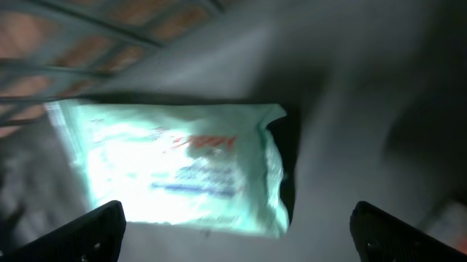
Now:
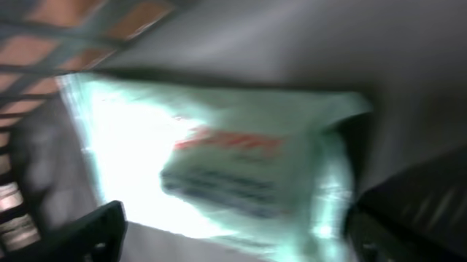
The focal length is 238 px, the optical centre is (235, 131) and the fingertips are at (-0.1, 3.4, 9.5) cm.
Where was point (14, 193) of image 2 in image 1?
out of view
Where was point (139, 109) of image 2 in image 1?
[125, 126]
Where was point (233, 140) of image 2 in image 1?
[202, 141]
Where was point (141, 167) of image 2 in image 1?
[130, 171]
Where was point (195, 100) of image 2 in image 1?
[171, 115]
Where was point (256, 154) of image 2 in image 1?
[220, 150]
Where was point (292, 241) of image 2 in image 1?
[250, 210]
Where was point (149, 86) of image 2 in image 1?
[132, 107]
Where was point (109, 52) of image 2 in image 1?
[94, 81]
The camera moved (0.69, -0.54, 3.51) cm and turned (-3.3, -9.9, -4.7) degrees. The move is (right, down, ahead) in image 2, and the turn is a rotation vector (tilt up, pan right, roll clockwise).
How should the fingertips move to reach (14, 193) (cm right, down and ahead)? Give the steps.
Match in image 1: out of view, so can't triangulate
Estimated depth ~ 19.8 cm
Right of the camera ~ -18.6 cm
Down from the camera ~ 5.3 cm
From the fingertips = (right, down, depth) - fingertips = (-18.6, 5.3, 19.8) - (-0.1, 3.4, 9.5) = (-18.5, 1.9, 10.3) cm
Is that point where the fingertips would close? no
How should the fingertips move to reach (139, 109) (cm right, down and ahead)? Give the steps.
Match in image 1: (125, 126)
Lens distortion: small
With the camera's turn undone = (125, 126) rotated by (3.3, 9.9, 4.7) degrees = (173, 106)
Parallax in x = 173 - 139 = 34 px
Pixels from centre = 173 - 235 = -62 px
Depth = (focal length * move right - pixels from centre * move ahead) / parallax = (238 * 0.69 - (-62) * 3.51) / 34 = (164.22 - (-217.62)) / 34 = 381.84 / 34 = 11.2 cm
Right of the camera = (x - centre x) * depth / focal length = (139 - 235) * 11.2 / 238 = -4.5 cm
Down from the camera = (y - centre y) * depth / focal length = (109 - 131) * 11.2 / 238 = -1.0 cm
From the fingertips = (right, down, depth) - fingertips = (-4.5, -1.0, 11.2) - (-0.1, 3.4, 9.5) = (-4.4, -4.4, 1.7) cm
Is that point where the fingertips would close? no
